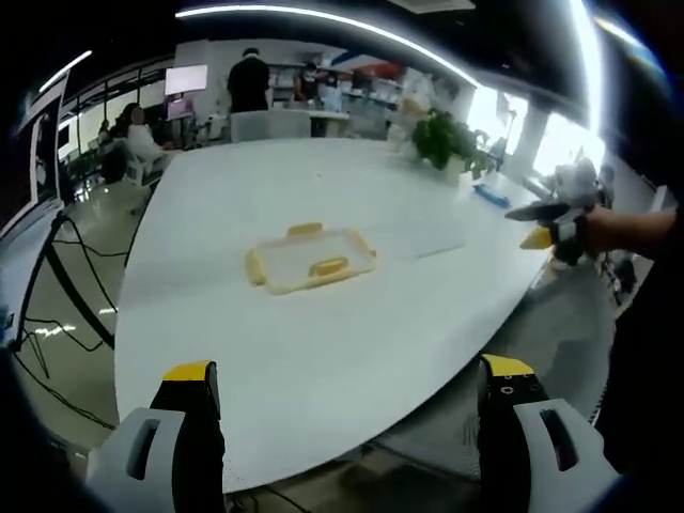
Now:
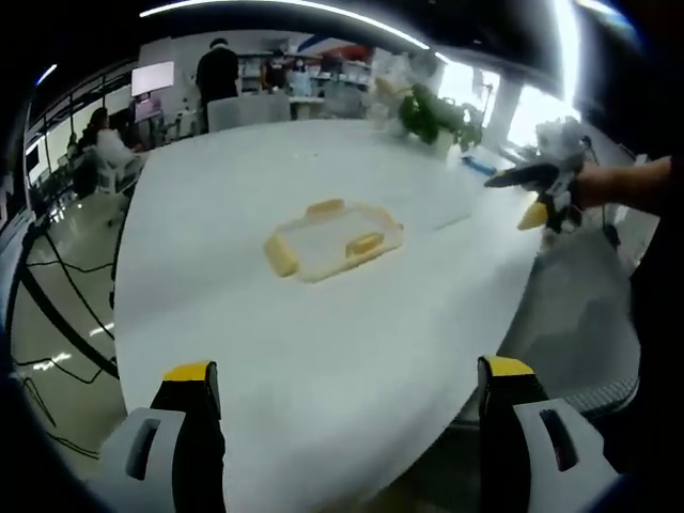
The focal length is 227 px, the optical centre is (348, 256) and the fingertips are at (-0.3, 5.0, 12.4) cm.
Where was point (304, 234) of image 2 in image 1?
[280, 252]
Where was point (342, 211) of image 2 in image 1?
[321, 233]
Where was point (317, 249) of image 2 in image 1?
[289, 266]
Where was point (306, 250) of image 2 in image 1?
[278, 266]
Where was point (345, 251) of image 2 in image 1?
[309, 271]
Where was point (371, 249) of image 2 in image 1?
[336, 272]
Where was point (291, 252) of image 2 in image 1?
[262, 267]
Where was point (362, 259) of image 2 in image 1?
[327, 279]
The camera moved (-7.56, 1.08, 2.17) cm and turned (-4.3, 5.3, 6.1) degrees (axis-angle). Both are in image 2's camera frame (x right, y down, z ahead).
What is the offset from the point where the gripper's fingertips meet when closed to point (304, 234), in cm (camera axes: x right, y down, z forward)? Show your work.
Match in image 1: (280, 252)
Lens distortion: small
Without the rotation = (280, 252) rotated by (4.3, -5.3, -6.1) degrees = (255, 243)
Shift in x = 255 − 304 = -49 px
Pixels from centre = 255 − 348 = -93 px
Depth = (focal length × move right − pixels from centre × move ahead) ÷ shift = (227 × (-7.56) − (-93) × 2.17) ÷ (-49) = (-1716.12 − (-201.81)) ÷ (-49) = -1514.31 ÷ (-49) = 30.9 cm
Right of the camera ≈ -6.2 cm
Down from the camera ≈ -3.1 cm
From the fingertips = (right, down, depth) − fingertips = (-6.2, -3.1, 30.9) − (-0.3, 5.0, 12.4) = (-5.9, -8.1, 18.5) cm
Would the fingertips close on that exact spot? no
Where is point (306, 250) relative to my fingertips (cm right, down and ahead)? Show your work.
Match in image 1: (278, 266)
Lens distortion: small
Without the rotation = (278, 266) rotated by (4.3, -5.3, -6.1) degrees = (255, 258)
Shift in x = 255 − 306 = -51 px
Pixels from centre = 255 − 348 = -93 px
Depth = (focal length × move right − pixels from centre × move ahead) ÷ shift = (227 × (-7.56) − (-93) × 2.17) ÷ (-51) = (-1716.12 − (-201.81)) ÷ (-51) = -1514.31 ÷ (-51) = 29.7 cm
Right of the camera = (x − centre x) × depth ÷ focal length = (306 − 348) × 29.7 ÷ 227 = -5.5 cm
Down from the camera = (y − centre y) × depth ÷ focal length = (250 − 256) × 29.7 ÷ 227 = -0.8 cm
From the fingertips = (right, down, depth) − fingertips = (-5.5, -0.8, 29.7) − (-0.3, 5.0, 12.4) = (-5.2, -5.8, 17.3) cm
Would the fingertips close on that exact spot? no
